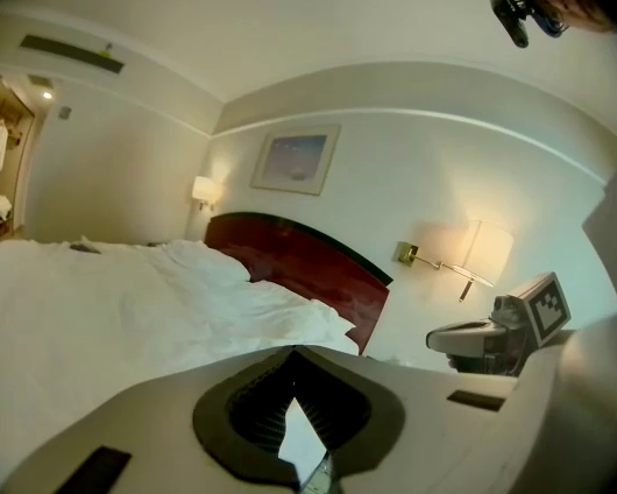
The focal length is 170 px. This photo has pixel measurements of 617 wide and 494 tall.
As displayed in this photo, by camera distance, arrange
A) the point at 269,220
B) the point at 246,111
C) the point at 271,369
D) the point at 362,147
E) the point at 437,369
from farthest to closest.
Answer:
the point at 246,111 → the point at 269,220 → the point at 362,147 → the point at 437,369 → the point at 271,369

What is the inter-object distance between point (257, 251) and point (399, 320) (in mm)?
1226

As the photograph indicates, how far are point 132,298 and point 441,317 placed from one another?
5.412ft

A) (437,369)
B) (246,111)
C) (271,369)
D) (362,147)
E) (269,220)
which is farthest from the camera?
(246,111)

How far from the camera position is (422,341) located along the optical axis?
0.899 m

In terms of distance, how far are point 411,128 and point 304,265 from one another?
48.73 inches

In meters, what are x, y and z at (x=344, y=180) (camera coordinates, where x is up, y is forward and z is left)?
(0.479, 1.222, -0.257)

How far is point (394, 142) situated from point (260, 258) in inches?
53.97

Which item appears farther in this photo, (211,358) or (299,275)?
(299,275)

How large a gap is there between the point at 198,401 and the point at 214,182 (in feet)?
7.429

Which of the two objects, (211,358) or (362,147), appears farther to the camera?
(362,147)

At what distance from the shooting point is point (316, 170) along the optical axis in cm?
133.2

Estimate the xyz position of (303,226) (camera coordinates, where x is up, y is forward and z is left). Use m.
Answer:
(0.156, 1.332, 0.039)

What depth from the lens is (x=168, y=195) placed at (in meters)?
1.932

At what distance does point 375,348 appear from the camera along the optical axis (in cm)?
102.2

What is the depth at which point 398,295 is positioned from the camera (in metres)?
0.999

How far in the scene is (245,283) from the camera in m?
1.100

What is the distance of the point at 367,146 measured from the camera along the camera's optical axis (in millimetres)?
1155

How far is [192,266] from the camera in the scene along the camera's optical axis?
113.3cm

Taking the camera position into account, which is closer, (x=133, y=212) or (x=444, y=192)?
(x=444, y=192)

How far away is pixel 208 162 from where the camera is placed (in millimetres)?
2144

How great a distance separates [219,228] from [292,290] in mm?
1163

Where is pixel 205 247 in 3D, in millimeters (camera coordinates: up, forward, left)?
(1, 1495, 964)
